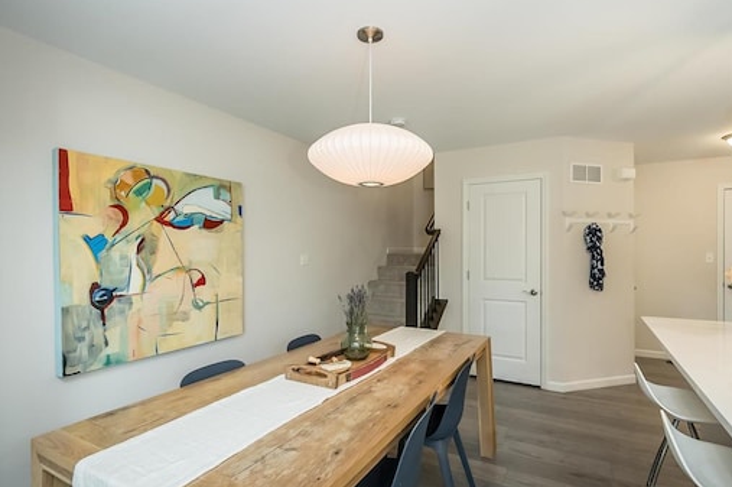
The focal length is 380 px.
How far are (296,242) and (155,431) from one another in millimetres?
2492

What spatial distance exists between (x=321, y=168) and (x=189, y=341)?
63.2 inches

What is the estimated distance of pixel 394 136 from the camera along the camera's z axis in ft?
5.68

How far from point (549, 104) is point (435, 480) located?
8.69 feet

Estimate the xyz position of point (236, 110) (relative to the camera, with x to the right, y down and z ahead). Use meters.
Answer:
(-0.96, -0.99, 2.98)

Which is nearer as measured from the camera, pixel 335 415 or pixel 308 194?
pixel 335 415

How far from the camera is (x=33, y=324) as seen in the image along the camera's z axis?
2.01m

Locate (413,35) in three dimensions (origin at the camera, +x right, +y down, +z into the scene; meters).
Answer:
(0.25, -1.02, 1.90)

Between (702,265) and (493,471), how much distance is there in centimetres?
377

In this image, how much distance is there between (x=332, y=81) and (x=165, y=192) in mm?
1289

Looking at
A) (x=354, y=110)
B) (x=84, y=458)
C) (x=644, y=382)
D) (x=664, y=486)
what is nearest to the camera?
(x=84, y=458)

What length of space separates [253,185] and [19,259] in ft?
5.19

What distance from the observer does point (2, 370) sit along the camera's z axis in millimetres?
1910

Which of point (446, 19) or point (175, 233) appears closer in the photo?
point (446, 19)

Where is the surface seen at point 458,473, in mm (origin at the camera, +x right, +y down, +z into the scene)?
(565, 1388, 2163)

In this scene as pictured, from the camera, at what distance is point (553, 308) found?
3458 millimetres

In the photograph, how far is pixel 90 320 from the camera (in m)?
2.16

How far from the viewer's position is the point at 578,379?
342 centimetres

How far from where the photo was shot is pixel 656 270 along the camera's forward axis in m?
4.25

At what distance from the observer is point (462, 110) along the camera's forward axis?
2.87 meters

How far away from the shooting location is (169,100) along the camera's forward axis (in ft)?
8.74

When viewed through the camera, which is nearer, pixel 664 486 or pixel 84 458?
pixel 84 458

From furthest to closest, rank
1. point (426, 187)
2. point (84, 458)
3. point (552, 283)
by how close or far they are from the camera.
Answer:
point (426, 187) > point (552, 283) > point (84, 458)
